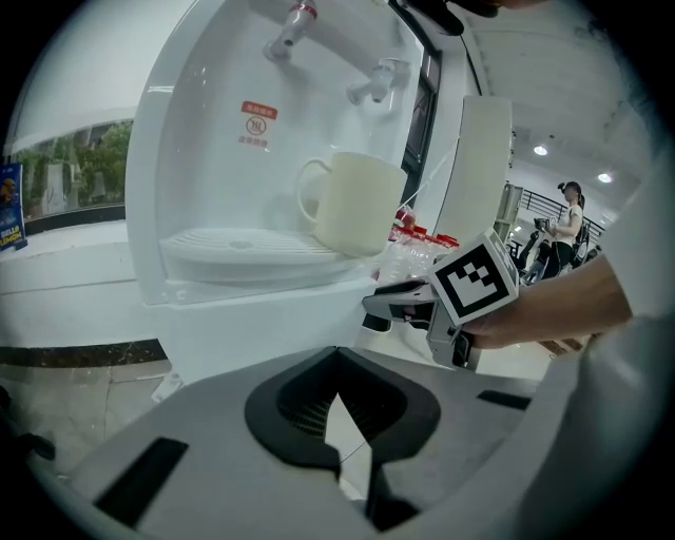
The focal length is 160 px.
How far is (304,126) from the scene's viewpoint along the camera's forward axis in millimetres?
132

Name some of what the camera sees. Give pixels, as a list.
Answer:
- distant person [571, 215]

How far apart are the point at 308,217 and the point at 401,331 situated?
0.786 metres

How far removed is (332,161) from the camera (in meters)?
0.135

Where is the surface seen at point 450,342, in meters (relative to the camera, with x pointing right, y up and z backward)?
(0.137, -0.084, -0.158)

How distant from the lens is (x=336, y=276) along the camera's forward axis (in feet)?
0.704

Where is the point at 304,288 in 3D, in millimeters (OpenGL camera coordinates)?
(-37, -19, -182)

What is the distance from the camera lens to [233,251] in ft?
0.354

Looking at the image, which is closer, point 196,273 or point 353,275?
point 196,273

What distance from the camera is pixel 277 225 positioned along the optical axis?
16.5 centimetres

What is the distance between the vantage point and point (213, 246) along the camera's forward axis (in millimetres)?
104

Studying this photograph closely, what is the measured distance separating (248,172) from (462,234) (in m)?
1.355

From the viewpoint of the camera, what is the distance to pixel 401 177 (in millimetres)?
131

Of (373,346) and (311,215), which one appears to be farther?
(373,346)

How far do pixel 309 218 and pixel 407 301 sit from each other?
15.2 centimetres

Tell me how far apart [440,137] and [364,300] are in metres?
1.524

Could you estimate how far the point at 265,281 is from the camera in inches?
5.88

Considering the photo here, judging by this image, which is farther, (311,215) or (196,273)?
(311,215)
